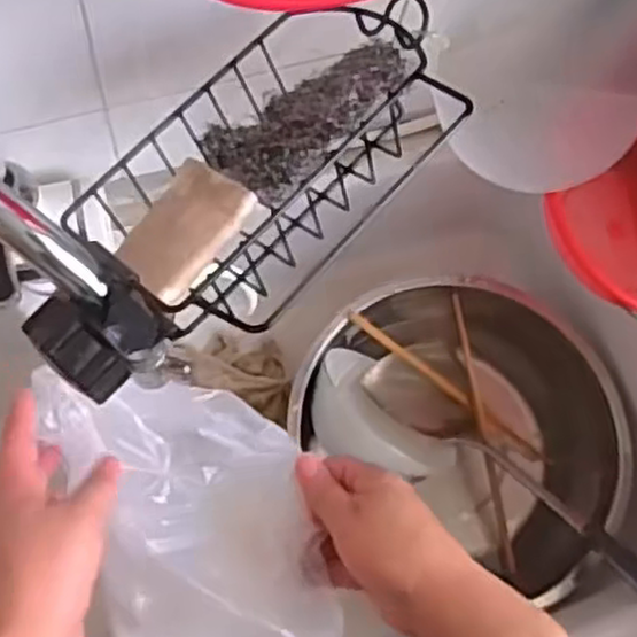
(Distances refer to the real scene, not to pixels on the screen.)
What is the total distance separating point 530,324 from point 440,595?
1.132 feet

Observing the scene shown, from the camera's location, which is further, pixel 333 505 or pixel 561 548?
pixel 561 548

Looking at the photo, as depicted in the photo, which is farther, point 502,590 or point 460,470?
point 460,470

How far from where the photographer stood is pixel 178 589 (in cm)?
56.1

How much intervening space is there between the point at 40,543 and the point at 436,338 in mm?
458

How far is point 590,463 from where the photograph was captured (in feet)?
2.485

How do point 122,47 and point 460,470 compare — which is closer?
point 122,47

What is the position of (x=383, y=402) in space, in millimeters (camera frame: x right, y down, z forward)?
(56, 72, 786)

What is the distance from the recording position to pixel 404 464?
0.715 metres

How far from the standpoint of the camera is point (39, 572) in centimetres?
42.9

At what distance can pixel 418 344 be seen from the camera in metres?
0.814

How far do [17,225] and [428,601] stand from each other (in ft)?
0.962

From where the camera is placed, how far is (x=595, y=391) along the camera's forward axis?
743 mm

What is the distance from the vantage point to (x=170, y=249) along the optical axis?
0.449m

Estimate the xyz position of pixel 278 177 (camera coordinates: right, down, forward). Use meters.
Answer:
(-0.022, -0.075, 0.450)

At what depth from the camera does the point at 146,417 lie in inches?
21.63

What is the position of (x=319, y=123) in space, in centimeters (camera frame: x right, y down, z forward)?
(0.0, -9.5, 41.3)

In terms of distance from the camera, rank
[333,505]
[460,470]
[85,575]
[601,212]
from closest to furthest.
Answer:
[85,575] → [333,505] → [601,212] → [460,470]

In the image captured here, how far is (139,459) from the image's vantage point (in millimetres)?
543

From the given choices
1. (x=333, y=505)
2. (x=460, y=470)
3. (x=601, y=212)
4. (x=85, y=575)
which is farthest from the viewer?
(x=460, y=470)

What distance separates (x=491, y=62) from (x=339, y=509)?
0.984ft

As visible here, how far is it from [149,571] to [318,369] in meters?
0.236

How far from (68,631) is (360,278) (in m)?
0.475
